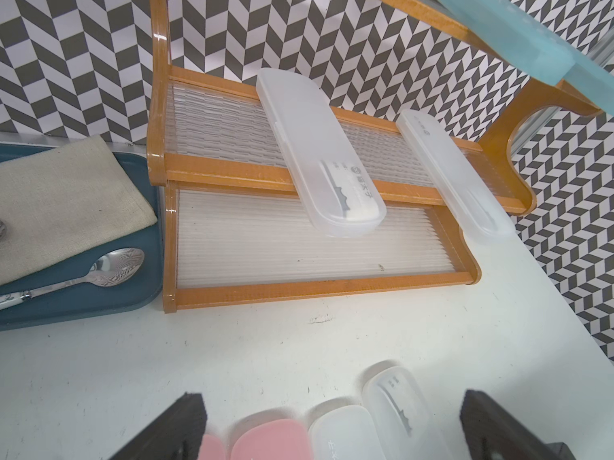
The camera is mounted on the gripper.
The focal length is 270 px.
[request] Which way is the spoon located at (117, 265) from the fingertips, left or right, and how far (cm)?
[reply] Left 21.4 cm.
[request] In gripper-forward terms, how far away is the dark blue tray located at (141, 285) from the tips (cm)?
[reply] Approximately 18.5 cm.
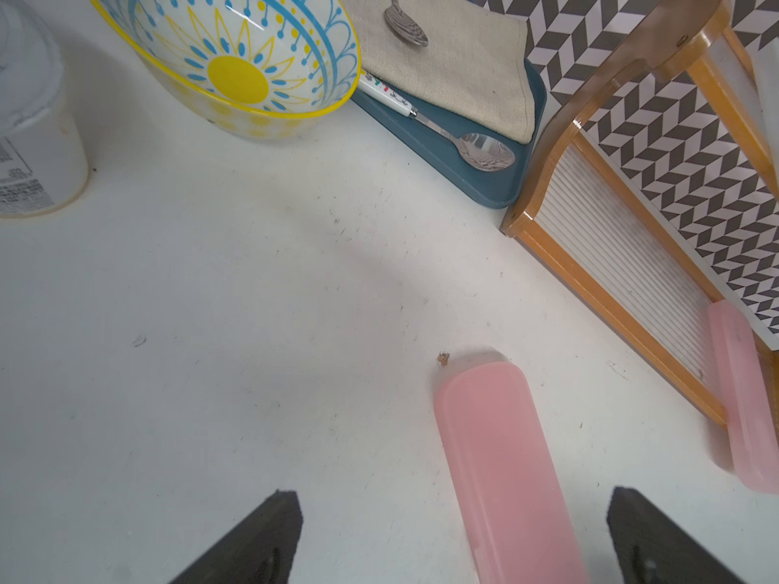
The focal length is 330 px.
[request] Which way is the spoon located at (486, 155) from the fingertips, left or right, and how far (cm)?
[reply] Right 4.7 cm.
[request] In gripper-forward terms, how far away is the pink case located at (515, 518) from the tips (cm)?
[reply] Approximately 7.8 cm.
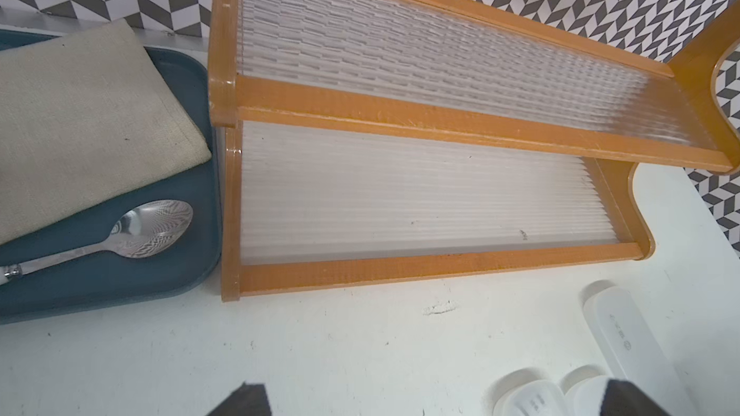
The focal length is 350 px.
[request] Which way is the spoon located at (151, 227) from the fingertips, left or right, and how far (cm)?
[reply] Left 18.9 cm.
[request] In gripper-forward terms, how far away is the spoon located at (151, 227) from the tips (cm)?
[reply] Approximately 15.1 cm.
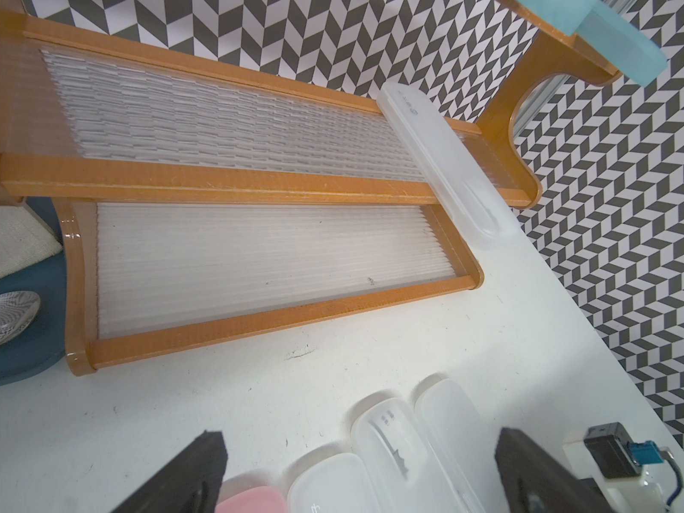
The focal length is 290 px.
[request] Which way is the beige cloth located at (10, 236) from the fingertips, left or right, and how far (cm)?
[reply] Left 28.5 cm.
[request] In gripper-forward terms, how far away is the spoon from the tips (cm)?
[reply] Approximately 12.8 cm.
